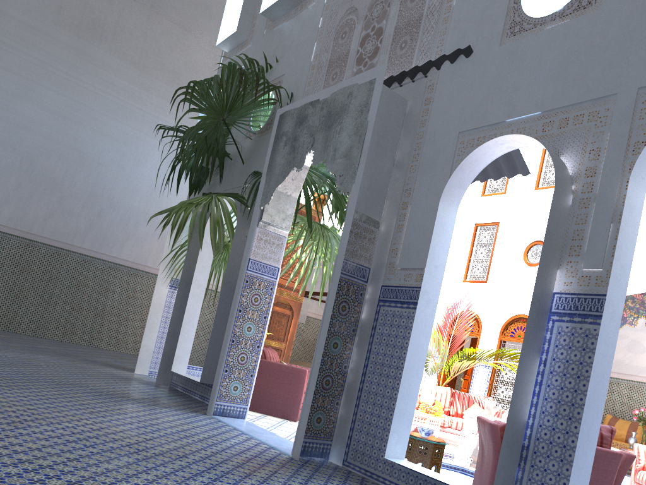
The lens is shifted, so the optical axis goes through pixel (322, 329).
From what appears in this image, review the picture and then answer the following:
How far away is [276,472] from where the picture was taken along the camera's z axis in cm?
274

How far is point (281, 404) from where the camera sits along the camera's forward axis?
5456 mm

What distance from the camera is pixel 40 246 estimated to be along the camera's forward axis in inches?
309

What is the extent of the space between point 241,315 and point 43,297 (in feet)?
16.7

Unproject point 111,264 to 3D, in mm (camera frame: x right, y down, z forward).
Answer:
(-3222, -1001, 8437)

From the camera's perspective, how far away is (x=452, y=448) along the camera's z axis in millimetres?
6539

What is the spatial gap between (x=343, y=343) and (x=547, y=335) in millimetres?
1285

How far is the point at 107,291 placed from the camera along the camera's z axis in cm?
843

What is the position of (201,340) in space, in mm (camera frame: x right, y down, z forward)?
(-2071, 173, 9422)

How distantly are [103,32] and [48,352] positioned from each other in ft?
16.4

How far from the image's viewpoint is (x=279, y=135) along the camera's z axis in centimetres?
412

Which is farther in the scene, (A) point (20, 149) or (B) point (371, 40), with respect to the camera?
(A) point (20, 149)

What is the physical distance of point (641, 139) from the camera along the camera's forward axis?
2266mm

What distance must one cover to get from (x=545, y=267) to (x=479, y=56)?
1432 millimetres

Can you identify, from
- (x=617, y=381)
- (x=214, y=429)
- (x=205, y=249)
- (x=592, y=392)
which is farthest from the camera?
(x=617, y=381)

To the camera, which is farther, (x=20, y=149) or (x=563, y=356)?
(x=20, y=149)

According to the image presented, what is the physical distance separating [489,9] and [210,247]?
3.15 m

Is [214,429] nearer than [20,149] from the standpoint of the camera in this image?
Yes

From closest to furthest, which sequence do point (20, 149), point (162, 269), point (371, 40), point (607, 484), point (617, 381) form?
point (607, 484)
point (371, 40)
point (162, 269)
point (20, 149)
point (617, 381)

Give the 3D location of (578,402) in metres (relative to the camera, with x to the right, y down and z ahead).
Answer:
(1.04, 0.29, 2.24)

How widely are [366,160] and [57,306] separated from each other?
6.29 metres

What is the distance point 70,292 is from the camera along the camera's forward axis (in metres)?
8.13

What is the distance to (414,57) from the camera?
354cm
